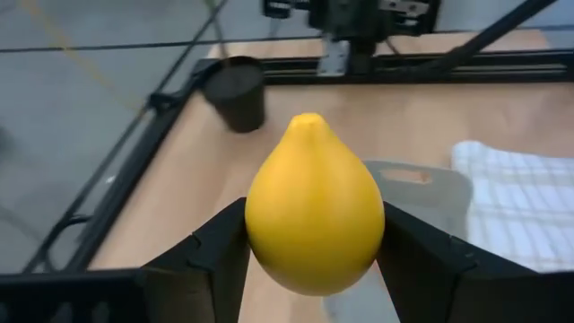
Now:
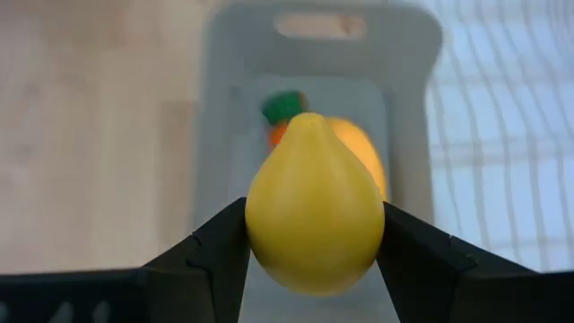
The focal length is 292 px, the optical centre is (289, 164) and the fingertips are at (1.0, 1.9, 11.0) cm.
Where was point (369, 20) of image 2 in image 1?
[435, 175]
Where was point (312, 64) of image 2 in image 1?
[402, 195]
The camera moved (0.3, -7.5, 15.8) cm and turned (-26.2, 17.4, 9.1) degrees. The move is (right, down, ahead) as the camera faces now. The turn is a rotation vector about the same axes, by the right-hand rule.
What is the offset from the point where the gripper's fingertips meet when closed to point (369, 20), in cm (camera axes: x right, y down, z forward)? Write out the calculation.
In image 1: (435, 175)
Lens distortion: small
With the camera's turn undone = (435, 175) rotated by (26.2, -17.4, -9.1) degrees = (333, 22)
Parallax in x = 333 - 369 = -36 px
Pixels from centre = 333 - 289 = 44 px
Depth = (focal length · move right - pixels from centre · move ahead) / parallax = (292 · 0.3 - 44 · 15.8) / (-36) = (87.6 - 695.2) / (-36) = -607.6 / (-36) = 16.9 cm
Right of the camera = (x - centre x) · depth / focal length = (369 - 289) · 16.9 / 292 = 4.6 cm
Down from the camera = (y - centre y) · depth / focal length = (20 - 164) · 16.9 / 292 = -8.3 cm
Offset = (right, down, depth) - fingertips = (4.6, -8.3, 16.9) - (1.0, 1.9, 11.0) = (3.6, -10.2, 5.9) cm
Would closing now pinch that exact spot? no
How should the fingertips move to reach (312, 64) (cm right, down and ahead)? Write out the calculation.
In image 1: (402, 195)
Lens distortion: small, but there's too little parallax to triangulate reliably
Estimated depth ≈ 21.9 cm
Right of the camera = (x - centre x) · depth / focal length = (312 - 289) · 21.9 / 292 = 1.7 cm
Down from the camera = (y - centre y) · depth / focal length = (64 - 164) · 21.9 / 292 = -7.5 cm
Offset = (right, down, depth) - fingertips = (1.7, -7.5, 21.9) - (1.0, 1.9, 11.0) = (0.7, -9.4, 10.9) cm
Would closing now pinch that exact spot? no
